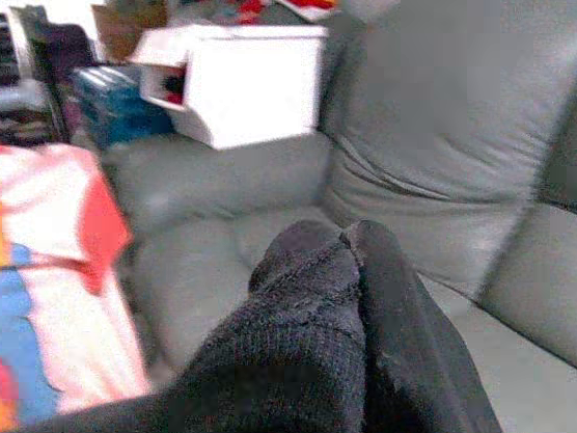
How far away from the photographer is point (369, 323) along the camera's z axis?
2.44 inches

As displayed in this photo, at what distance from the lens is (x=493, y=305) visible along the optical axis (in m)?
0.764

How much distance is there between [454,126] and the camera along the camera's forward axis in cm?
78.9

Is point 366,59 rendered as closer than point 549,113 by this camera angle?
No

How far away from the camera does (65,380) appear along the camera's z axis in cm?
57.2

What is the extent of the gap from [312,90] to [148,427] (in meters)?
1.101

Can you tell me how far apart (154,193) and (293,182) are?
339mm

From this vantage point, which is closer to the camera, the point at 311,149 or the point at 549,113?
the point at 549,113

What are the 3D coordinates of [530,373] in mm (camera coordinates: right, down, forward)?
(367, 238, 624)

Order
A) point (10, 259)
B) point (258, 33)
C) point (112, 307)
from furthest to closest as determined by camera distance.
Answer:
point (258, 33) > point (112, 307) > point (10, 259)

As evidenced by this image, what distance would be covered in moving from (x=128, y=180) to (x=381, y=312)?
95.9 centimetres

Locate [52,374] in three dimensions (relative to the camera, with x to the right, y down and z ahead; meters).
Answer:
(-0.304, 0.203, 0.547)

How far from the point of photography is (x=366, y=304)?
6.4 centimetres

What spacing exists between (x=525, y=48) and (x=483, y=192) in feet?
0.856

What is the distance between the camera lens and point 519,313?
0.718 metres

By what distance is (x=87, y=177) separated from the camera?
0.665m

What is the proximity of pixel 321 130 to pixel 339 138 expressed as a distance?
0.140 meters

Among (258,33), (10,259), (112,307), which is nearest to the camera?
(10,259)

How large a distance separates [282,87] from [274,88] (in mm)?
24

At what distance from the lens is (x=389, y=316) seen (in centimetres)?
6.3

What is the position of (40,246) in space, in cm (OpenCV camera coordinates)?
(-31.1, 3.8, 53.2)

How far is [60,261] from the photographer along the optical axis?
56.7 centimetres
